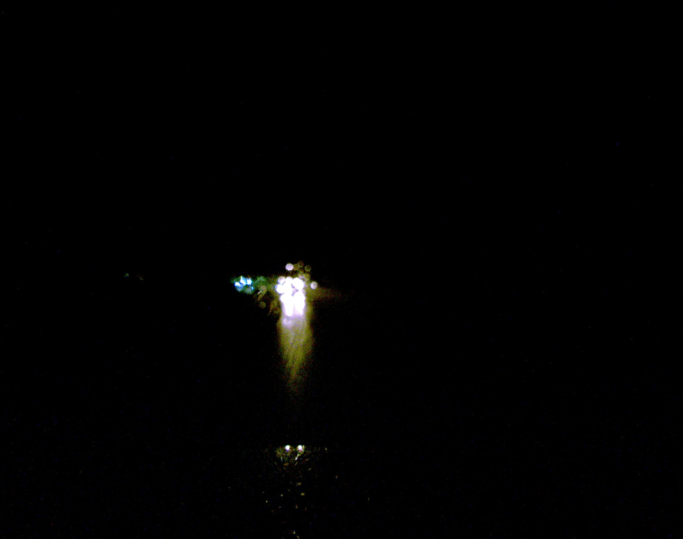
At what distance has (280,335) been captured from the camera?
928cm

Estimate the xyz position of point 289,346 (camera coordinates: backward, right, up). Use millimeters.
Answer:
(-7716, -1242, -1835)

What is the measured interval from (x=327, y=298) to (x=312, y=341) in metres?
13.7

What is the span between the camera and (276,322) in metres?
12.0

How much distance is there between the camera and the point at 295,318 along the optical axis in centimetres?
1289

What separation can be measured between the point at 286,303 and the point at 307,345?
1278 cm

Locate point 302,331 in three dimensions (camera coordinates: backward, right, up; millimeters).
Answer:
(-9953, -1198, -1879)

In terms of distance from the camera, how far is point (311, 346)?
782cm

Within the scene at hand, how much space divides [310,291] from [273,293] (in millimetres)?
3741

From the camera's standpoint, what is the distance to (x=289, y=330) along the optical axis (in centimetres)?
1024

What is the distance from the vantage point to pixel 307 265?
5180 cm

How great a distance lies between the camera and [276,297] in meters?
26.3

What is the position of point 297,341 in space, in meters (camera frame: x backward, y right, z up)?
(-8.31, -1.13, -1.85)

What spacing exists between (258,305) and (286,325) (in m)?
5.87

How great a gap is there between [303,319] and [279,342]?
409 cm

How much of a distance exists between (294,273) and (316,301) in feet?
118

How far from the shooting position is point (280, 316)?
13.6 m

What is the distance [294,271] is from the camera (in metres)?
57.2
